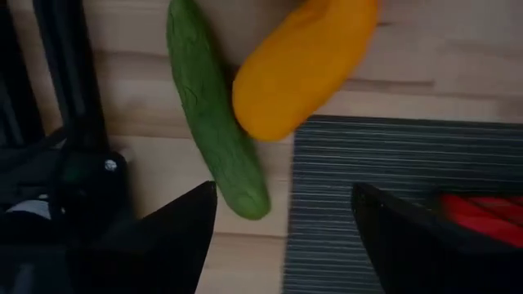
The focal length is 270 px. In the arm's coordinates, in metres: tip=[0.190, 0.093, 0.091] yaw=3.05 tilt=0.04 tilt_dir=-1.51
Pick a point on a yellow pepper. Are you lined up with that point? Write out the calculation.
Yellow pepper: pixel (302, 66)
Going straight down, the gripper lands at: (279, 145)
Offset right in the picture ~ 0.011 m
Offset up in the picture ~ 0.050 m
Picture right, in the arm's axes = (cos(yaw), sin(yaw)) = (cos(3.05), sin(3.05)) = (-0.996, 0.091)
Picture up, in the arm's axes = (-sin(yaw), cos(yaw)) = (-0.091, -0.996)
Move = offset right * picture right + offset up * picture up = 0.011 * (-0.996, 0.091) + 0.050 * (-0.091, -0.996) = (-0.016, -0.049) m
Target = tip + move = (0.190, 0.093) + (-0.016, -0.049) = (0.174, 0.044) m
Distance to move = sqrt((-0.016)**2 + (-0.049)**2) = 0.052 m
Lined up (within 0.02 m)? 0.052 >= 0.02, so no
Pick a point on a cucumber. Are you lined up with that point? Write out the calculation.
Cucumber: pixel (214, 106)
Going straight down, the gripper lands at: (279, 145)
Offset right in the picture ~ -0.043 m
Offset up in the picture ~ 0.025 m
Picture right, in the arm's axes = (cos(yaw), sin(yaw)) = (cos(3.05), sin(3.05)) = (-0.996, 0.091)
Picture up, in the arm's axes = (-sin(yaw), cos(yaw)) = (-0.091, -0.996)
Move = offset right * picture right + offset up * picture up = -0.043 * (-0.996, 0.091) + 0.025 * (-0.091, -0.996) = (0.041, -0.029) m
Target = tip + move = (0.190, 0.093) + (0.041, -0.029) = (0.231, 0.064) m
Distance to move = sqrt(0.041**2 + (-0.029)**2) = 0.050 m
Lined up (within 0.02 m)? 0.050 >= 0.02, so no
